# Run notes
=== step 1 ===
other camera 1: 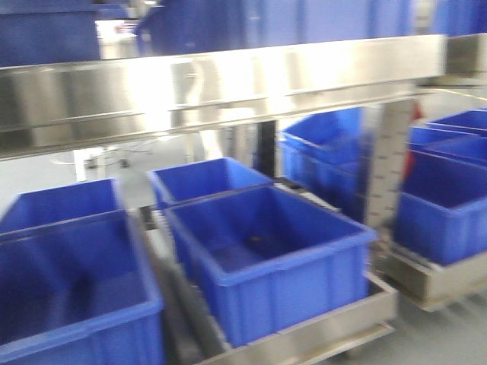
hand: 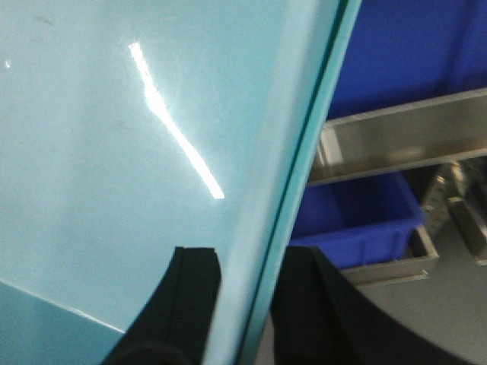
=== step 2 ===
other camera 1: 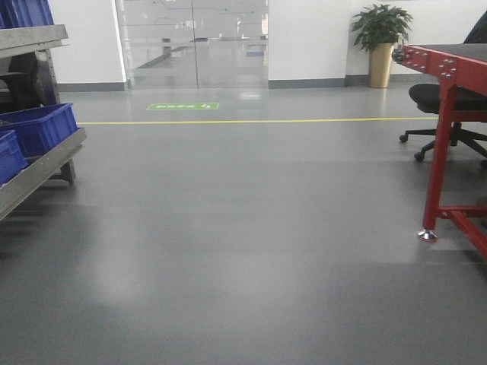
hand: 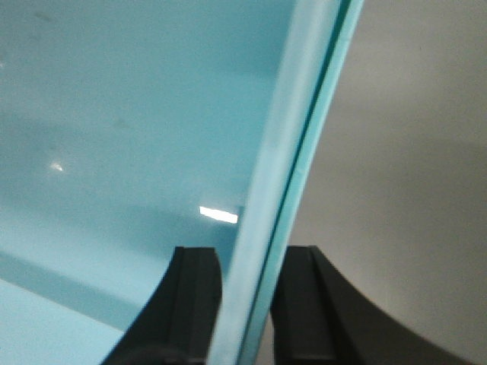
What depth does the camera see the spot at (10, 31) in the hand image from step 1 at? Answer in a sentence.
The distance between the camera and the spot at (10, 31) in the hand image from step 1 comes out to 17.5 cm.

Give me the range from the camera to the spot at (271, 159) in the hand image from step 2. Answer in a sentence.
Looking through the camera, the spot at (271, 159) in the hand image from step 2 is about 11.6 cm away.

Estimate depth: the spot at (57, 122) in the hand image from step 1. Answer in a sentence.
Measured from the camera, the spot at (57, 122) in the hand image from step 1 is 19.1 cm away.

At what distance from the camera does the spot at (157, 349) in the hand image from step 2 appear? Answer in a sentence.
The estimated depth of the spot at (157, 349) in the hand image from step 2 from the camera is 6.8 cm.

